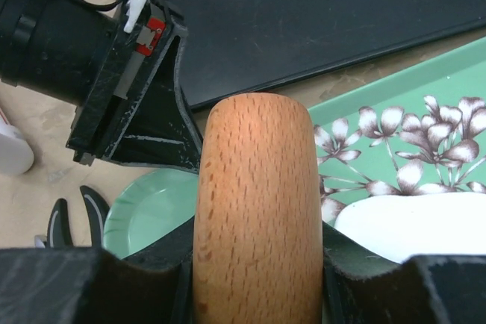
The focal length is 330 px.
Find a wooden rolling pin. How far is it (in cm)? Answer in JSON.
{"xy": [257, 241], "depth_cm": 7.7}
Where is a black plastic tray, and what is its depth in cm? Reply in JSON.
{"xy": [290, 22], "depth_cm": 31.0}
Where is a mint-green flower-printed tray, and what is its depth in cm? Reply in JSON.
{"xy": [455, 126], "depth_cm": 23.7}
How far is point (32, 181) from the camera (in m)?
0.309
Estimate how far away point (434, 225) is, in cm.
21.4
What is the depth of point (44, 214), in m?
0.292
